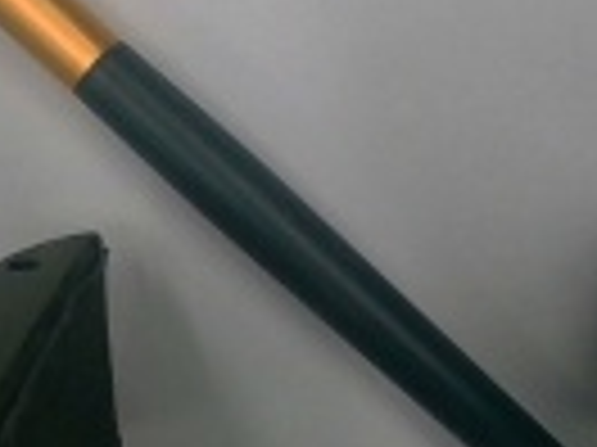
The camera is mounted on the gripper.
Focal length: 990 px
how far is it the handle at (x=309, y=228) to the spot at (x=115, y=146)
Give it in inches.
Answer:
0.9
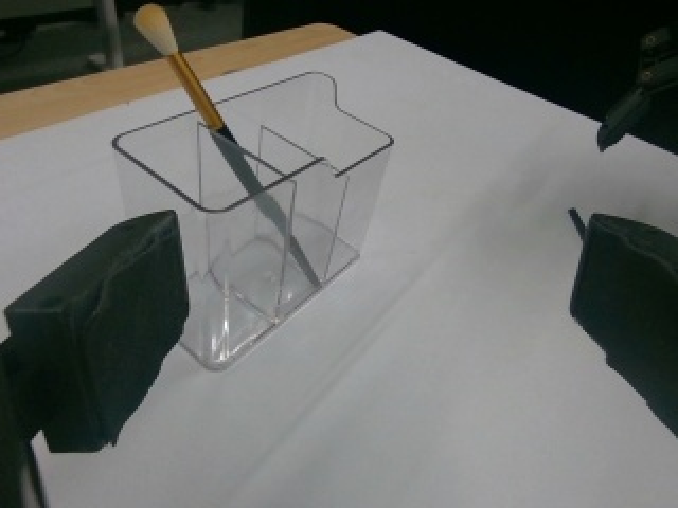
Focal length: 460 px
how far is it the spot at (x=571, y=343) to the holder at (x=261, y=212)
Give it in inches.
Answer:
8.3
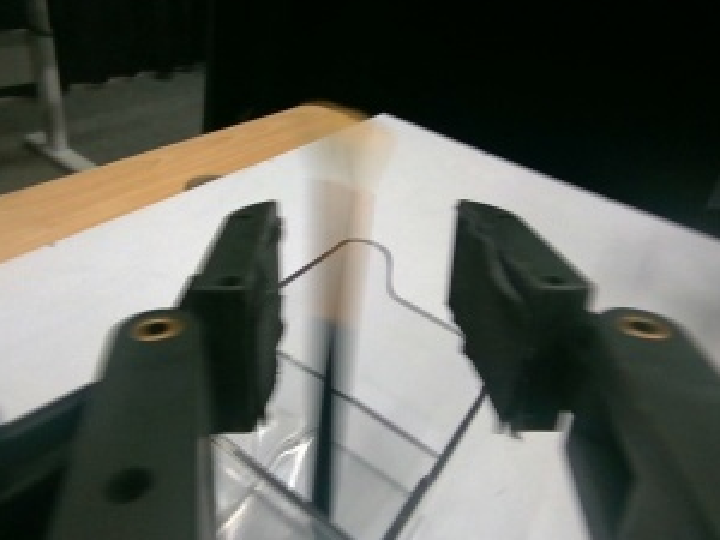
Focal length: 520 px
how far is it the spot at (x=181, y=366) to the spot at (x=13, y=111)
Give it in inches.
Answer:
90.0
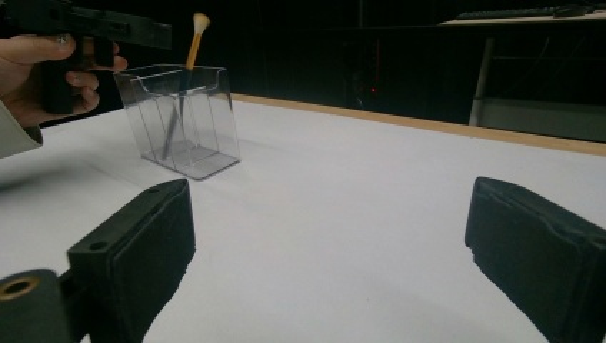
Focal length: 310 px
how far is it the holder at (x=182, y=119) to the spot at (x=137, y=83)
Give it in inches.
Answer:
2.8
